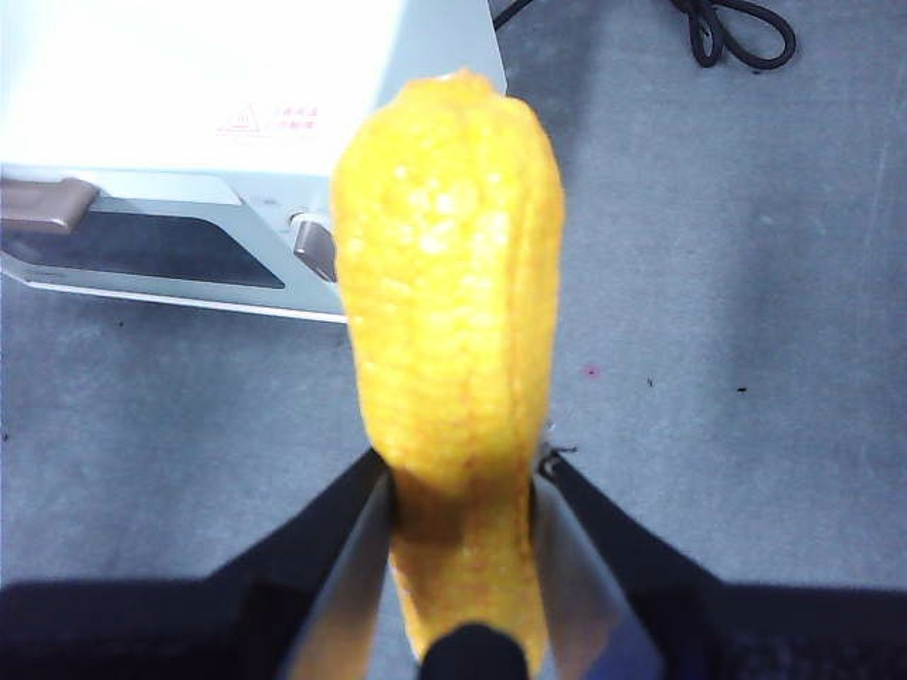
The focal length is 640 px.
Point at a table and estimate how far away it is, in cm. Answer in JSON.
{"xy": [710, 285], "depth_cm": 42.6}
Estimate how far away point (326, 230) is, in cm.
30.8
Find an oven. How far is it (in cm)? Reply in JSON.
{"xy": [214, 84], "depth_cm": 29.8}
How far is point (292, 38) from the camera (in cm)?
29.8
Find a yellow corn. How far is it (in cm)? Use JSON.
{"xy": [447, 285], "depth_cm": 9.6}
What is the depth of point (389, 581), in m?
0.080
